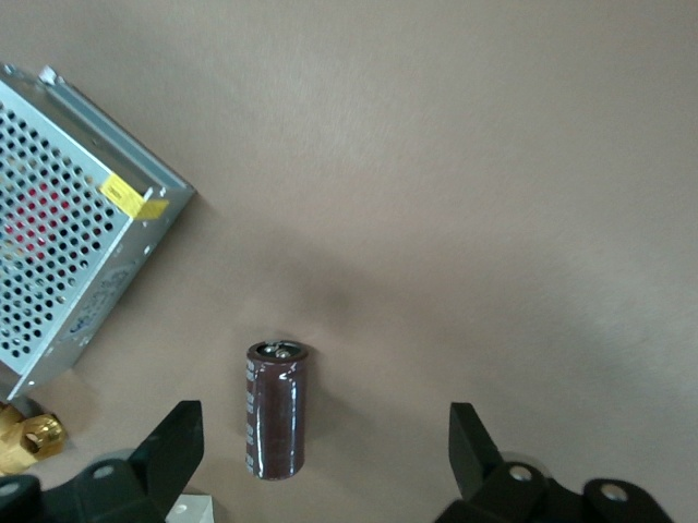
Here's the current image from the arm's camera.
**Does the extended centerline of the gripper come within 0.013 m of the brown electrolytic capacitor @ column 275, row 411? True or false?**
False

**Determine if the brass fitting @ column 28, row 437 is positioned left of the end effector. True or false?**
True

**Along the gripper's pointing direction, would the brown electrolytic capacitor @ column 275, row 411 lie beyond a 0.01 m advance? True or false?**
True

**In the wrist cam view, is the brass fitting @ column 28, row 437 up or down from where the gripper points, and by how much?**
About 0.04 m down.

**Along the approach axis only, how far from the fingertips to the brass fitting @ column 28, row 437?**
0.06 m from the fingertips.

